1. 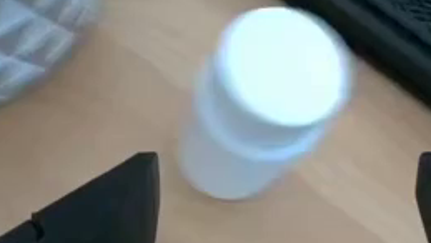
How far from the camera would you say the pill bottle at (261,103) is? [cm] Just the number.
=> 13.6
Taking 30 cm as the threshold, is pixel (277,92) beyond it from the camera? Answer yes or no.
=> No
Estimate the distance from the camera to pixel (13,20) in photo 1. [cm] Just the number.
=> 14.7
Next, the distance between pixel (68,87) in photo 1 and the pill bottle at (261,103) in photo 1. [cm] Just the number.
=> 9.3
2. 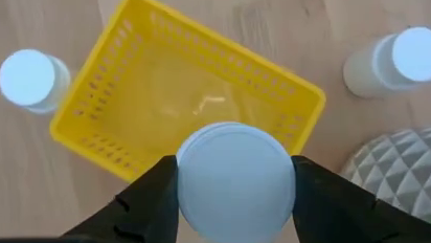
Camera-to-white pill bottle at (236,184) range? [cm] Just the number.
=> 9.9
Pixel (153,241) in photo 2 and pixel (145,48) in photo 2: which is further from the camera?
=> pixel (145,48) in photo 2
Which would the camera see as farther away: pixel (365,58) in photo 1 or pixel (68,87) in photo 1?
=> pixel (365,58) in photo 1
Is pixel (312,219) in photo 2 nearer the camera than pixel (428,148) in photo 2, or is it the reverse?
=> pixel (312,219) in photo 2
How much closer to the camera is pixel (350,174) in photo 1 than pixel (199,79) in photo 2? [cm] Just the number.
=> 6.8
